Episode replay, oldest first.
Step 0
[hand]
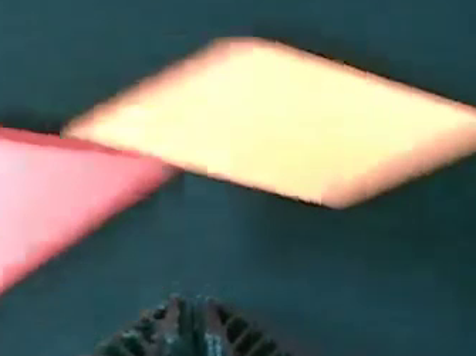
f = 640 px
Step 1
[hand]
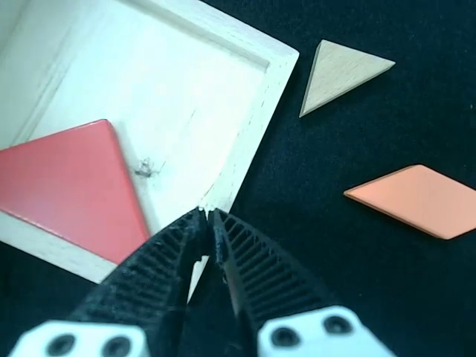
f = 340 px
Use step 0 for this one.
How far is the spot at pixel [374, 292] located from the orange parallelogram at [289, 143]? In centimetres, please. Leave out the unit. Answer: 4
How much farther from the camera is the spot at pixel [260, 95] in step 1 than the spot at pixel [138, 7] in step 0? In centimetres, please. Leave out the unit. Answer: 3
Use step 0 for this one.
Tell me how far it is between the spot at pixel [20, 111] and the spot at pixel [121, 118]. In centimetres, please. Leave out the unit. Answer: 2
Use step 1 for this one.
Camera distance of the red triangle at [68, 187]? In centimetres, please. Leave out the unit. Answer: 14
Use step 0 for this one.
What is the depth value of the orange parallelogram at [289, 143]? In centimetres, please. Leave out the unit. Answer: 13
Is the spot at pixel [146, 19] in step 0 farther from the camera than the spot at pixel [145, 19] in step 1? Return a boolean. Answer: False
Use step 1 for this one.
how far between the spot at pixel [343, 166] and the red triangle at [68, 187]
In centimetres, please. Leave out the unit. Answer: 12
